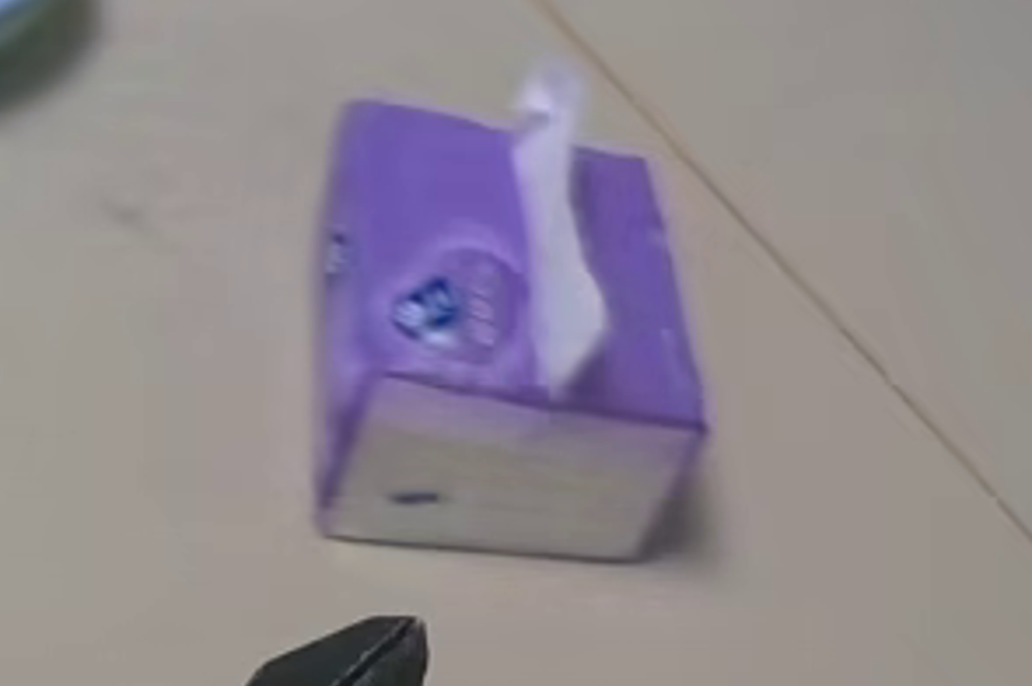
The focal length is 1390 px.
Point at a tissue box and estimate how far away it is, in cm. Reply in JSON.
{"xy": [446, 439], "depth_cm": 36.0}
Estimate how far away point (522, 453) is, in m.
0.369
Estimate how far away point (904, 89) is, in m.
0.683
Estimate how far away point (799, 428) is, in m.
0.484
